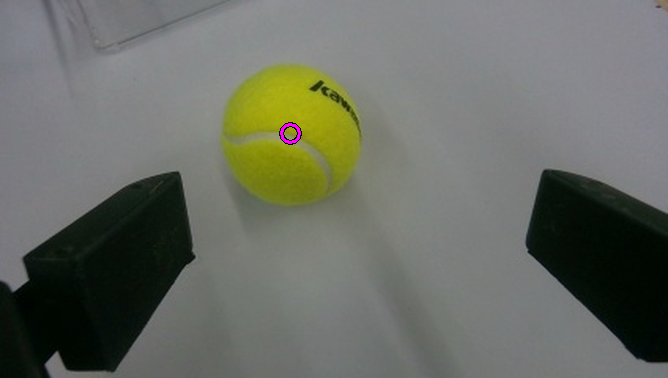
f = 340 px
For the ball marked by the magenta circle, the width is 5.9 cm.
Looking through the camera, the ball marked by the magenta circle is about 13.5 cm away.
